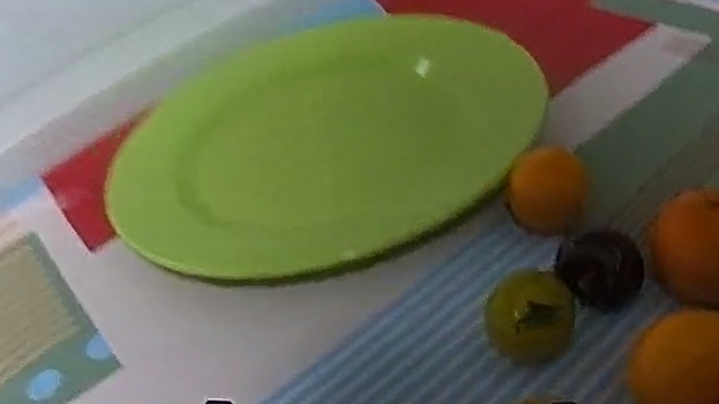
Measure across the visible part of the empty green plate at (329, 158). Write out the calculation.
True span ≈ 21.5 cm
Edge pixels: (105, 208), (548, 92)
Apparent span = √((548 - 105)² + (208 - 92)²) = 458 px
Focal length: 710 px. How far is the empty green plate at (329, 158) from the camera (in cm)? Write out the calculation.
Depth = focal length × true span / apparent span = 710 × 21.5 / 458 = 33.3 cm
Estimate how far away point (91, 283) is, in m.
0.31
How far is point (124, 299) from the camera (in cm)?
29.7
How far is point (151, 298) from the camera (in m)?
0.29
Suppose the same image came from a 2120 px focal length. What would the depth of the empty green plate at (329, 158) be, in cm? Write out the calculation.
Depth = focal length × true span / apparent span = 2120 × 21.5 / 458 = 99.5 cm
